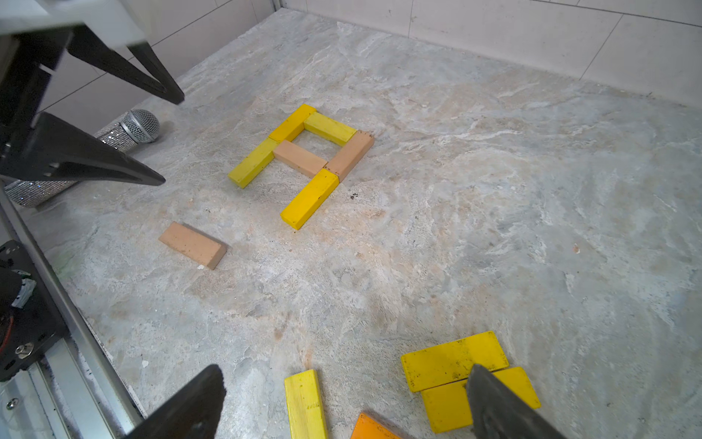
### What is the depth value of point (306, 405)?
8.5 inches

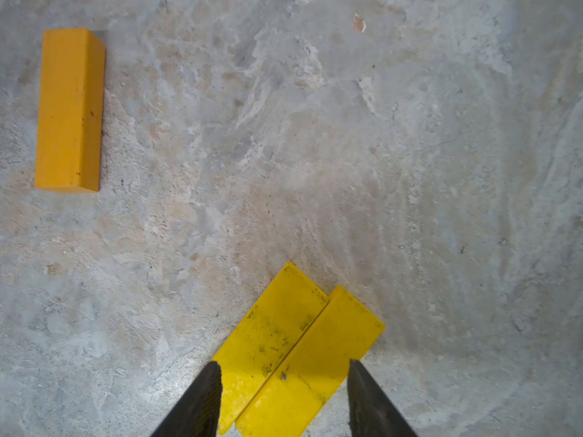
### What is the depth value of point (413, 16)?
6.5 inches

